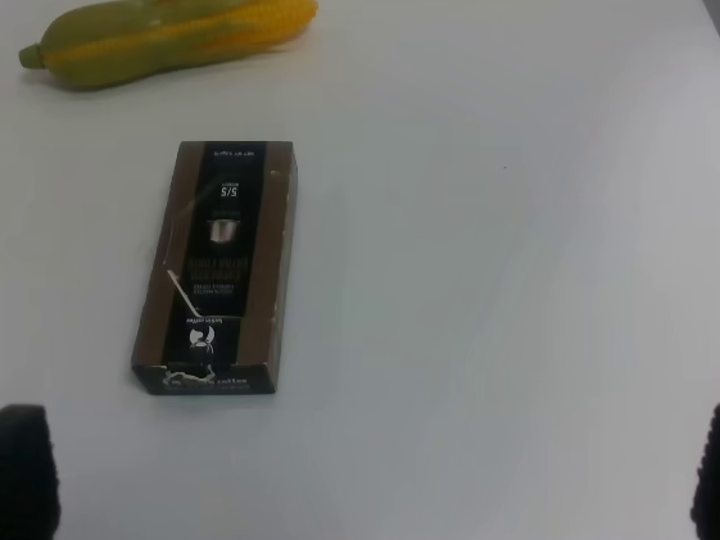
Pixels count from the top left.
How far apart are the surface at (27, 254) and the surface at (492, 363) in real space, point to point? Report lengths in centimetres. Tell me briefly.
About 27.7 cm, straight-line.

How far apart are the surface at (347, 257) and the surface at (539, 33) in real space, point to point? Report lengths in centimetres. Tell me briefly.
About 24.8 cm, straight-line.

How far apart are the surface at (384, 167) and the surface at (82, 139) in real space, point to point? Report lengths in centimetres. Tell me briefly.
About 20.1 cm, straight-line.

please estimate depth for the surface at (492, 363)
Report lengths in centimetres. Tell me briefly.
Approximately 40.9 cm.

